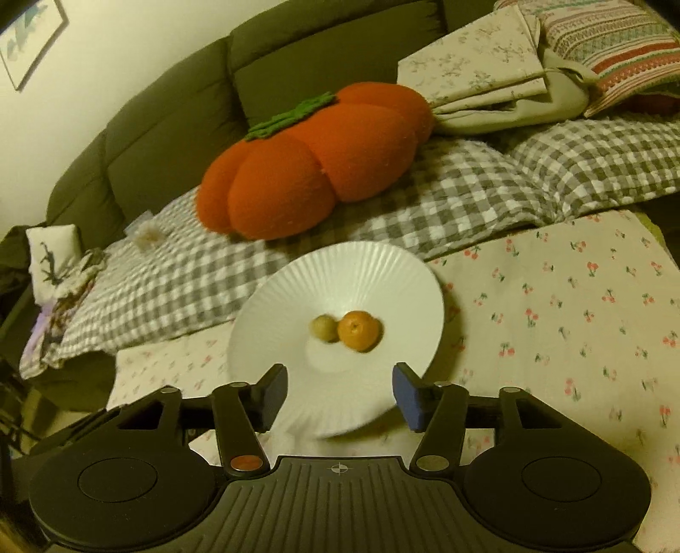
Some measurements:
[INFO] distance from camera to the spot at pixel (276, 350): 0.308 m
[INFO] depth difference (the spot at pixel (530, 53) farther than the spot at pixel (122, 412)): 0.229 m
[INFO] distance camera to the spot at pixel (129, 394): 0.389 m
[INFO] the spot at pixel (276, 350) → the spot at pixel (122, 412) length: 0.243 m
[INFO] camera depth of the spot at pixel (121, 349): 0.462 m
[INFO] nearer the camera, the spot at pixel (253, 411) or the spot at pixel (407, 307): the spot at pixel (253, 411)
